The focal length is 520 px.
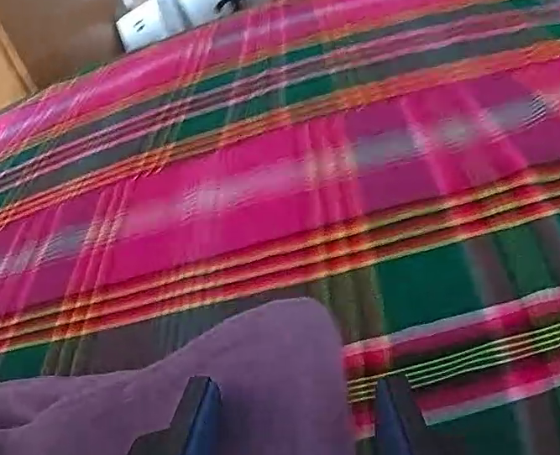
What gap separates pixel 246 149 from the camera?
0.31 m

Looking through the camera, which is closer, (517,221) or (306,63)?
(517,221)

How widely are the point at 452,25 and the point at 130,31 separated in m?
1.28

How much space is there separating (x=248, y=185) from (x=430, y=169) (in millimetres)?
99

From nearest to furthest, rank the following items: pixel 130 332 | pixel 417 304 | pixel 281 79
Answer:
pixel 417 304, pixel 130 332, pixel 281 79

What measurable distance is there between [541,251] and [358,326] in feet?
0.25

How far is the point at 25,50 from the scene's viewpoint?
1.11 m

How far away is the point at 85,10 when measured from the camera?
1323mm

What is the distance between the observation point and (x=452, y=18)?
376 mm

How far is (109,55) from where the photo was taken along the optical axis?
4.675ft

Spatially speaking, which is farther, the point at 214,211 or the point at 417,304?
the point at 214,211

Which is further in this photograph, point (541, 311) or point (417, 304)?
point (417, 304)

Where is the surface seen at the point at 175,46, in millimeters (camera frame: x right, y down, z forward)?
(-118, -202, 544)

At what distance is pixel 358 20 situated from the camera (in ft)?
1.41

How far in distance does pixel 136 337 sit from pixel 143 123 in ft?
0.76

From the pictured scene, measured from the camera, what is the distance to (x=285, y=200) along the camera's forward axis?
0.849 ft

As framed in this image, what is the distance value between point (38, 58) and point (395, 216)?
4.002 ft

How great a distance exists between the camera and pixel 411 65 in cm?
33.0

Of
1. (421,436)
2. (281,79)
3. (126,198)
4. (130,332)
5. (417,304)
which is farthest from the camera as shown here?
(281,79)

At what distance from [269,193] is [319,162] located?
0.03 metres

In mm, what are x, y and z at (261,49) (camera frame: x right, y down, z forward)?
(-17, -161, 446)

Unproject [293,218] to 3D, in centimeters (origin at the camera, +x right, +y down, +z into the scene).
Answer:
(0.6, -0.4, 24.5)

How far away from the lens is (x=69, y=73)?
1.26 m
